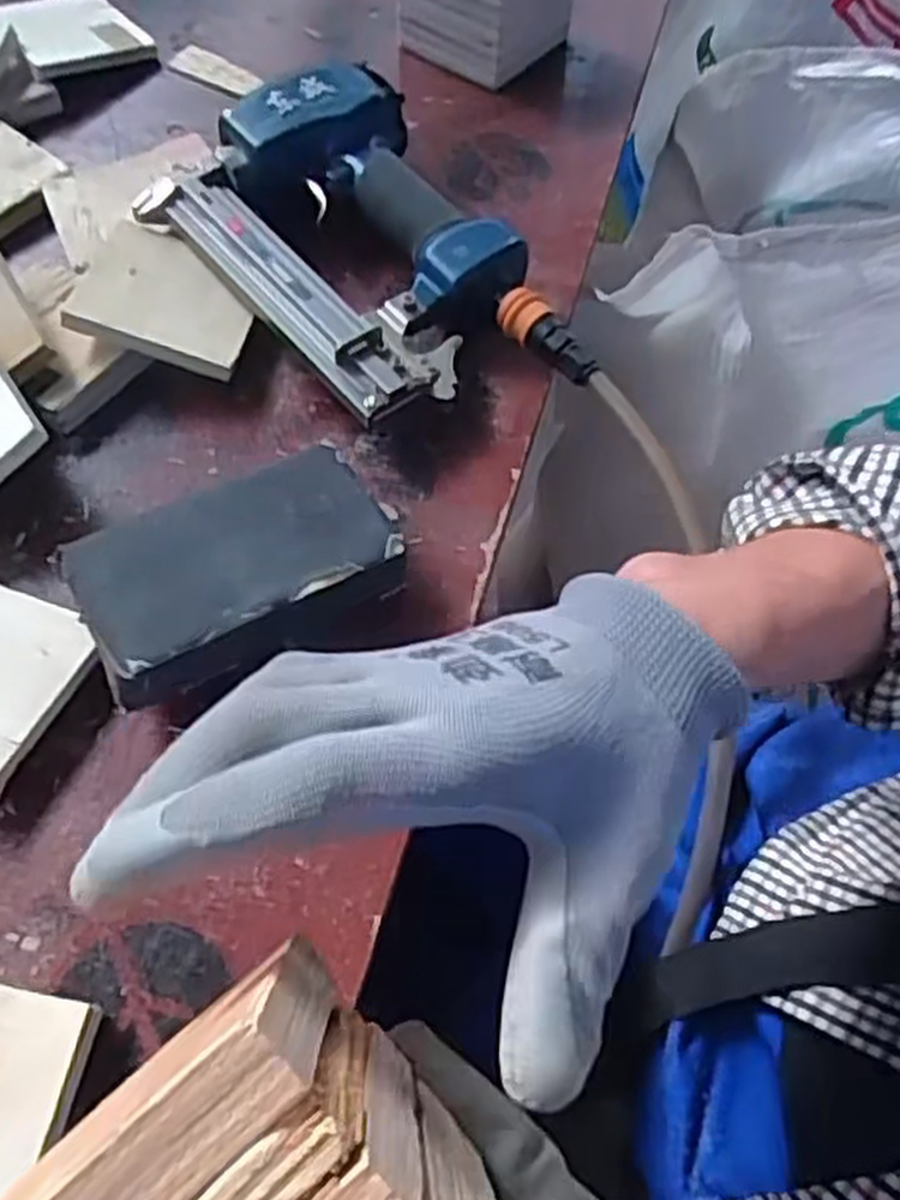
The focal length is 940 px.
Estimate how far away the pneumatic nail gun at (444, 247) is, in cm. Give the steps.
Endpoints: (274, 79), (585, 382)
Actual span ≈ 24.5 cm
Span in the image = √((585 − 274)² + (382 − 79)²) = 434 px
Distance = focal length × actual span ÷ span in the image = 940 × 24.5 ÷ 434 = 53.1 cm
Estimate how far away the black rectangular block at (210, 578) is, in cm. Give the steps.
Endpoints: (91, 635), (386, 508)
Actual span ≈ 14.7 cm
Span in the image = √((386 − 91)² + (635 − 508)²) = 321 px
Distance = focal length × actual span ÷ span in the image = 940 × 14.7 ÷ 321 = 43.0 cm
